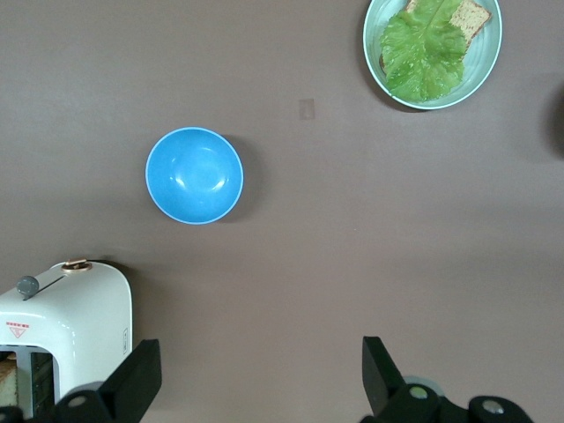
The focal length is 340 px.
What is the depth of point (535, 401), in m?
0.610
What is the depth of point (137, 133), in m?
0.510
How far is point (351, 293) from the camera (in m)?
0.564
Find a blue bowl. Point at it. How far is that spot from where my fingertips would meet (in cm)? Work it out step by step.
Where the fingertips would meet: at (263, 344), depth: about 16.4 cm
Blue bowl: at (195, 167), depth: about 51.0 cm
Forward = object depth - fingertip depth = 51.0 - 16.4 = 34.6 cm
Right of the fingertips: about -12.4 cm
Down from the fingertips: about -13.3 cm
Distance = sqrt(forward^2 + right^2 + down^2) = sqrt(34.6^2 + (-12.4)^2 + (-13.3)^2) = 39.1 cm
